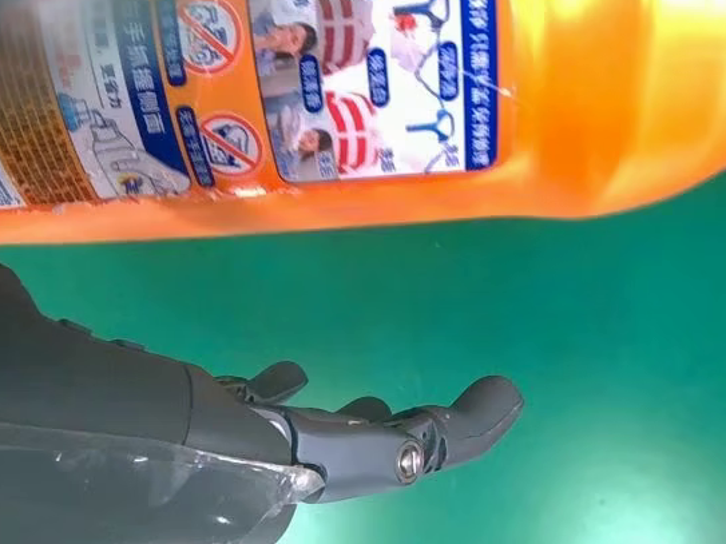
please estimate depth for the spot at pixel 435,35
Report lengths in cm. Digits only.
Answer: 11.3
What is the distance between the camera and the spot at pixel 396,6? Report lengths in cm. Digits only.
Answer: 11.1
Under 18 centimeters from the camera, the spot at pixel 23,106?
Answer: yes
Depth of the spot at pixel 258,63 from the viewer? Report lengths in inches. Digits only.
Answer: 4.7
